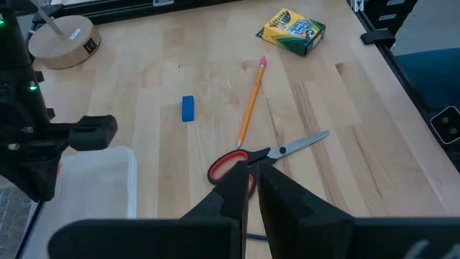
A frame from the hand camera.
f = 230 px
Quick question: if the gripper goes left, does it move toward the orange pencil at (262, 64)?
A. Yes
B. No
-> B
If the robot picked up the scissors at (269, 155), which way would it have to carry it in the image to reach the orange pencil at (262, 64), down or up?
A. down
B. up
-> B
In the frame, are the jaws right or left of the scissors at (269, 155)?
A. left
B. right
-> A
